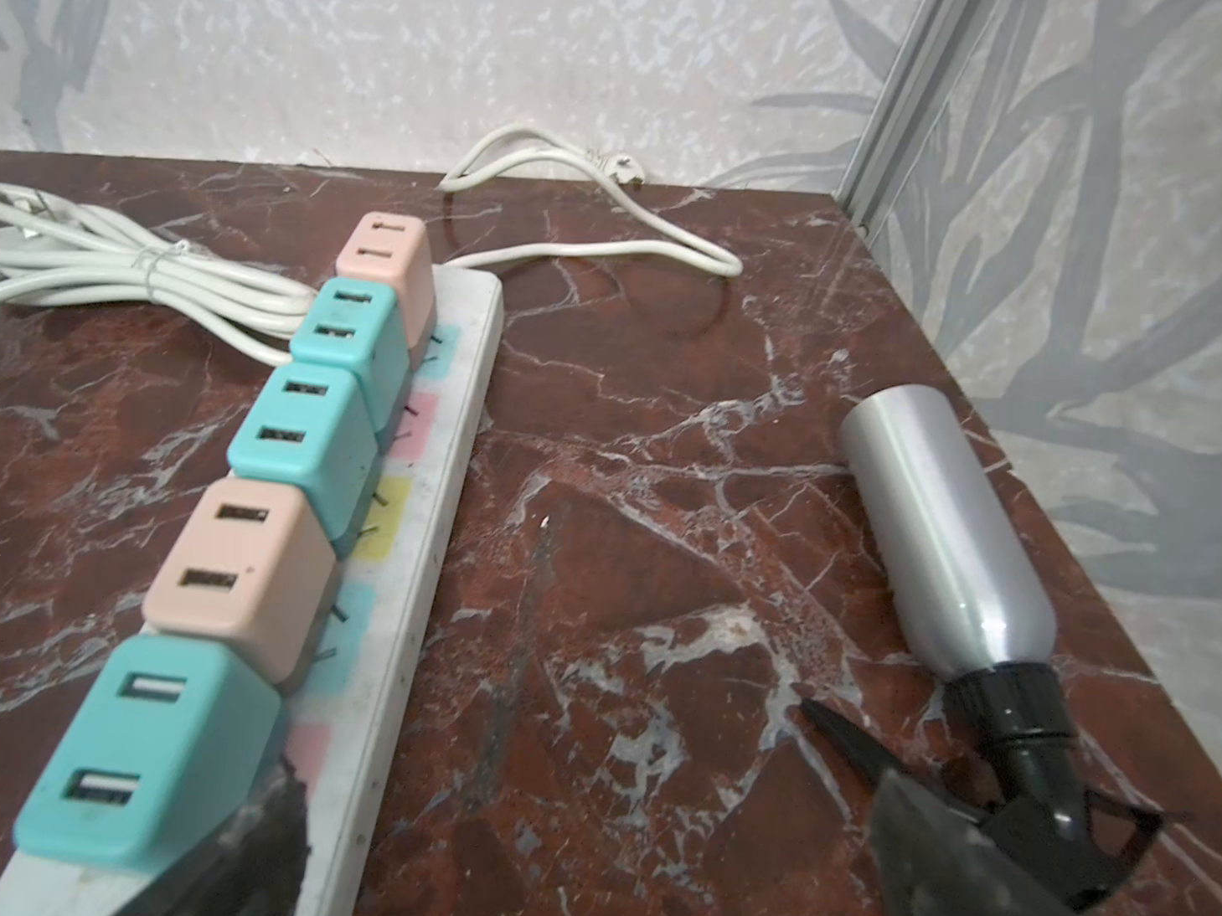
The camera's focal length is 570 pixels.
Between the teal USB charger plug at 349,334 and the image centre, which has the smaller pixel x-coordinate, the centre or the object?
The object.
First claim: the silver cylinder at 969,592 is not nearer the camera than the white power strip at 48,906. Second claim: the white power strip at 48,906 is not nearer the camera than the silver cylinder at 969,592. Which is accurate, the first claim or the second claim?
The first claim.
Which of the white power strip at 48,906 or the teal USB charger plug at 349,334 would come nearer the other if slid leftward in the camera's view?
The teal USB charger plug.
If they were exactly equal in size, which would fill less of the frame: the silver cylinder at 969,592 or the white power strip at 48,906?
The silver cylinder.
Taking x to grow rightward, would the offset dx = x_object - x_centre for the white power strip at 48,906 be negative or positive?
Negative.
